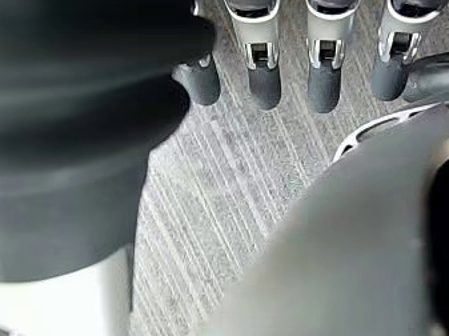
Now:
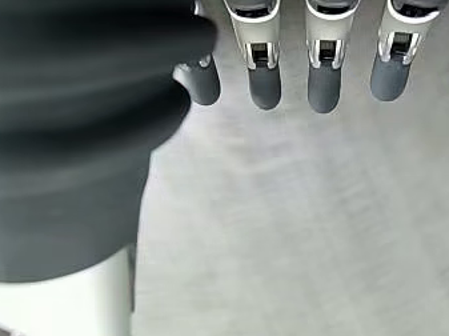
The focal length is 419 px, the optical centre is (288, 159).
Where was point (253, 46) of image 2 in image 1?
on the gripper
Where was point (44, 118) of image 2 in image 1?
on the gripper
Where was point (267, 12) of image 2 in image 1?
on the gripper
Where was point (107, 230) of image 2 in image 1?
on the gripper
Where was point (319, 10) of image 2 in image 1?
on the gripper
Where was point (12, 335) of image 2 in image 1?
on the gripper
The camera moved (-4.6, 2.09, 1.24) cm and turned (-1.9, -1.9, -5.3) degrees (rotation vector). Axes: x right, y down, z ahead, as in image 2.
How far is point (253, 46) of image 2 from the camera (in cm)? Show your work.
In image 1: it moves with the camera, so can't triangulate
Estimated depth: about 15.3 cm
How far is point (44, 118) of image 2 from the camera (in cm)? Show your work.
In image 1: it moves with the camera, so can't triangulate
Estimated depth: about 4.8 cm
